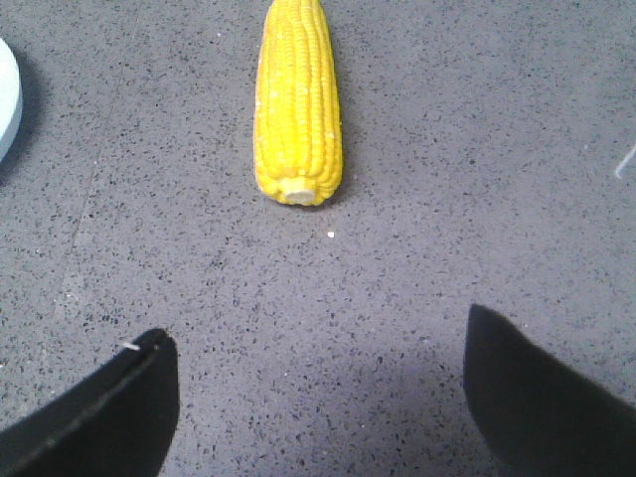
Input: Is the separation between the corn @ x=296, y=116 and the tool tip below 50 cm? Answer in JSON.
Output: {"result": true}
